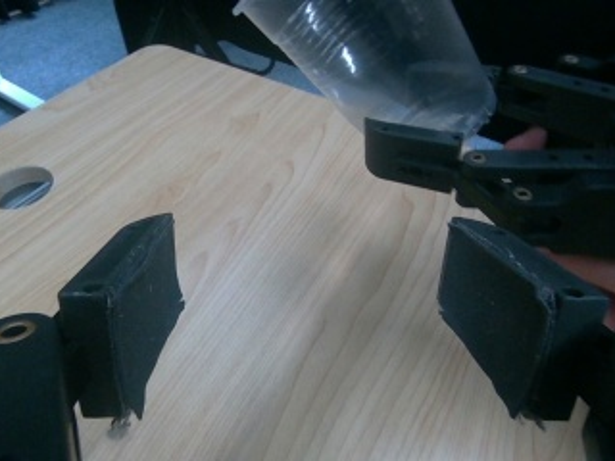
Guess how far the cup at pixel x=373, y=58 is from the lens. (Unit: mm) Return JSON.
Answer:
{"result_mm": 153}
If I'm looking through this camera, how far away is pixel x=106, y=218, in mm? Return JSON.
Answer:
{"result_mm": 298}
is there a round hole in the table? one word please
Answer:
yes
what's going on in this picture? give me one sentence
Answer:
a clear plastic cup is tilted in another black gripper above a light wood-grain table, with the camera's own two dark gripper fingers open in the foreground.
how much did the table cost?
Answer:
i can't tell what the table cost from a photo.
